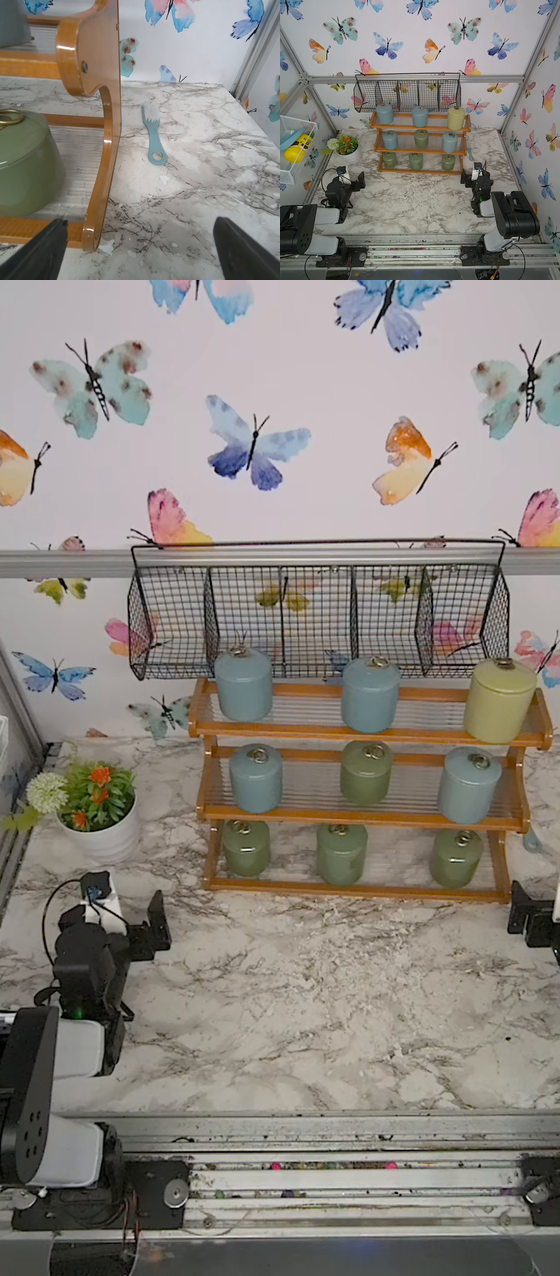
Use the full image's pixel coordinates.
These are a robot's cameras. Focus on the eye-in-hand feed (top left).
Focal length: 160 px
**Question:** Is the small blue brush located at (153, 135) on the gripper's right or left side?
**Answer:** right

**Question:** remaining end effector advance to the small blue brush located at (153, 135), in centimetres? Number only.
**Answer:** 19.8

